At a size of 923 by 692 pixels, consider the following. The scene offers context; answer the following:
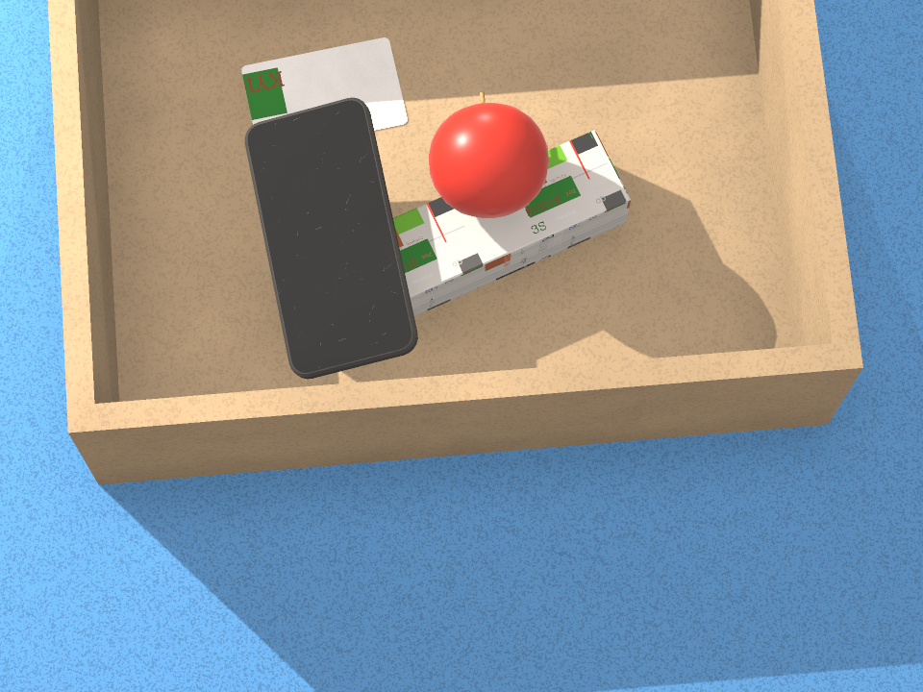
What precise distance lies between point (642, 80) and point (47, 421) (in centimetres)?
38.6

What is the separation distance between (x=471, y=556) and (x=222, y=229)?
231 millimetres

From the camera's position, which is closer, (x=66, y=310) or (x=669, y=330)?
(x=66, y=310)

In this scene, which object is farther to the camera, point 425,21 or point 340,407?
point 425,21

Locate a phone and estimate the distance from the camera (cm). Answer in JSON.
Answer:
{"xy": [331, 238], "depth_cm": 135.9}

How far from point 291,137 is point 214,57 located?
10.0cm

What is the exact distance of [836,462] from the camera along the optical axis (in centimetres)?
138.9

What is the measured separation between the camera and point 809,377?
1.29m

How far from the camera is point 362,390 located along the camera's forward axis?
4.177 feet

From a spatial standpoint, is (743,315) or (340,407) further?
(743,315)

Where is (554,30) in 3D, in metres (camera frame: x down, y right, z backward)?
(-0.181, 0.053, -1.452)

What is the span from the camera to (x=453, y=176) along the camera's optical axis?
1.33m

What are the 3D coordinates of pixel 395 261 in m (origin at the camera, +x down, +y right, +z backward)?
(-0.045, -0.035, -1.349)

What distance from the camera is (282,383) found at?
4.576 feet

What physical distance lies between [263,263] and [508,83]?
174 millimetres

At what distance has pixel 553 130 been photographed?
1436 mm

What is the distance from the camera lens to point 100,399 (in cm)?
129.8

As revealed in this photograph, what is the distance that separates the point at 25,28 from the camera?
1452mm
